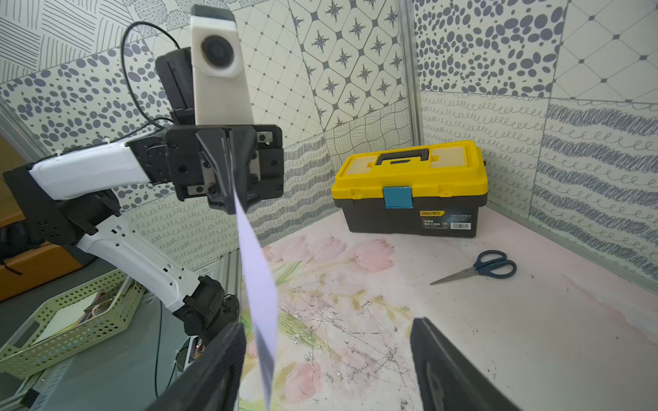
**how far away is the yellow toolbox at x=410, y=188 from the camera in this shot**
52.9 centimetres.

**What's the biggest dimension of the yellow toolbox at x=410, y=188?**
34.9 centimetres.

